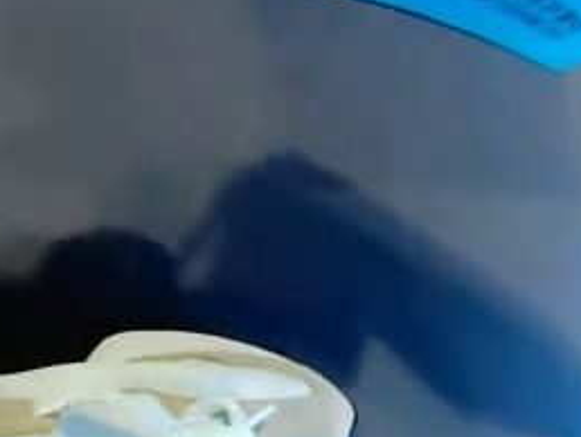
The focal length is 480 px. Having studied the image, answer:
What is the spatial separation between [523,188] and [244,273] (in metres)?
0.271

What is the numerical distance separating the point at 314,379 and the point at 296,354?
0.059m

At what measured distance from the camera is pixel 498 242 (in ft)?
1.154

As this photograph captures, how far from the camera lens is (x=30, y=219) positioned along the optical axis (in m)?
0.202

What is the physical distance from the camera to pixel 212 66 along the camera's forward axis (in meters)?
0.261

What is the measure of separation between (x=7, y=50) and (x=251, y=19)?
0.468 feet

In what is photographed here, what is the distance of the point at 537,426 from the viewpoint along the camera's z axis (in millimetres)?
357

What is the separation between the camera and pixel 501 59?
15.79 inches

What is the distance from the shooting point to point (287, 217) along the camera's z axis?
26.5 centimetres

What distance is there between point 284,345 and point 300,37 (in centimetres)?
19.2

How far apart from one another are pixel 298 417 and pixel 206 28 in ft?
0.713

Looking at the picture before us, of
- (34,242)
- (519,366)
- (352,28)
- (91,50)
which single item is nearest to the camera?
(34,242)

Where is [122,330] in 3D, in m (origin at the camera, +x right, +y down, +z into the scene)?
(-0.081, 0.052, 0.214)

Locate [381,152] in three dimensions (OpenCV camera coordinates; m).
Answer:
(0.060, -0.045, 0.306)

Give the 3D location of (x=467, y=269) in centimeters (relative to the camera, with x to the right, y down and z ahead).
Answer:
(13.0, 3.1, 32.9)

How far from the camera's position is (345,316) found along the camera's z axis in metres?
0.273

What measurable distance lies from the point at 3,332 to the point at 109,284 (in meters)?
0.057

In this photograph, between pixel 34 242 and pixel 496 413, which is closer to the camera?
pixel 34 242

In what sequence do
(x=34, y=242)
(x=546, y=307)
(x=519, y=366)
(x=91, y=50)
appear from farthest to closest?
(x=546, y=307) → (x=519, y=366) → (x=91, y=50) → (x=34, y=242)

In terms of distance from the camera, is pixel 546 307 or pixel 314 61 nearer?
pixel 314 61

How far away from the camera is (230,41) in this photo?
0.883ft

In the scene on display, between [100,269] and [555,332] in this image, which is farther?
[555,332]

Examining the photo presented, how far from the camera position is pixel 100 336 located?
20.8 cm
